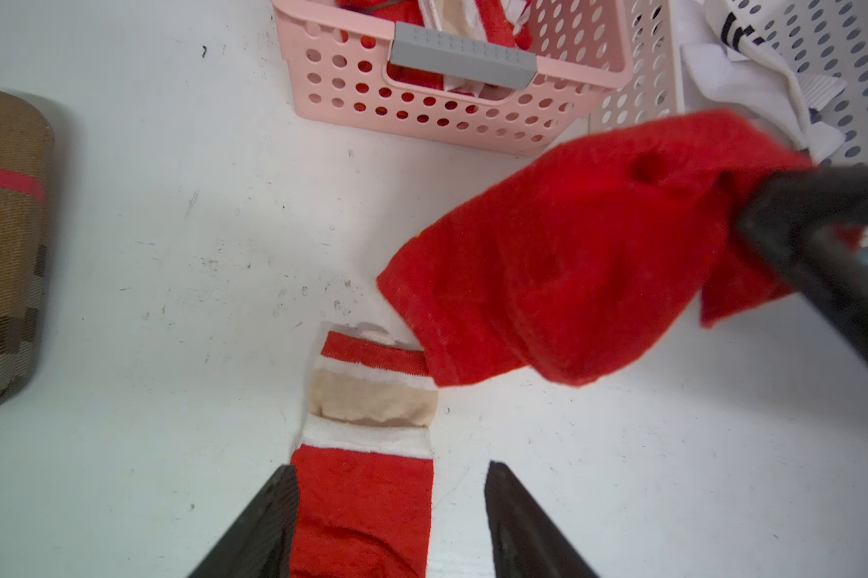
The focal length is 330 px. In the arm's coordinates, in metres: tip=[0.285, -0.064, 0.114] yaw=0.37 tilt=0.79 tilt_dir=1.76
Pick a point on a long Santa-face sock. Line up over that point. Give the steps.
Long Santa-face sock: pixel (362, 461)
Spot straight below the gripper: (363, 444)
Offset right in the image ~ 0.000 m
Offset up in the image ~ -0.009 m
Image right, in the arm's axes = (cos(yaw), sin(yaw)) = (cos(0.37), sin(0.37)) = (0.932, 0.362)
Image up, in the arm's axes = (-sin(yaw), cos(yaw)) = (-0.362, 0.932)
Move = offset right * image right + offset up * image up = 0.000 * (0.932, 0.362) + (-0.009) * (-0.362, 0.932) = (0.003, -0.008) m
New position = tip + move = (0.285, -0.064) + (0.003, -0.008) = (0.288, -0.072) m
Distance to move = sqrt(0.003**2 + (-0.008)**2) = 0.009 m
Lined up before the move (within 0.02 m)? 0.009 < 0.02, so yes
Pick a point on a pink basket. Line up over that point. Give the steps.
Pink basket: pixel (345, 89)
Spot straight below the gripper: (363, 444)
Offset right in the image ~ -0.019 m
Offset up in the image ~ 0.197 m
Image right, in the arm's axes = (cos(yaw), sin(yaw)) = (cos(0.37), sin(0.37)) = (0.932, 0.362)
Image up, in the arm's axes = (-sin(yaw), cos(yaw)) = (-0.362, 0.932)
Move = offset right * image right + offset up * image up = -0.019 * (0.932, 0.362) + 0.197 * (-0.362, 0.932) = (-0.089, 0.177) m
New position = tip + move = (0.285, -0.064) + (-0.089, 0.177) = (0.196, 0.113) m
Distance to move = sqrt((-0.089)**2 + 0.177**2) = 0.198 m
Lined up before the move (within 0.02 m)? 0.198 >= 0.02, so no
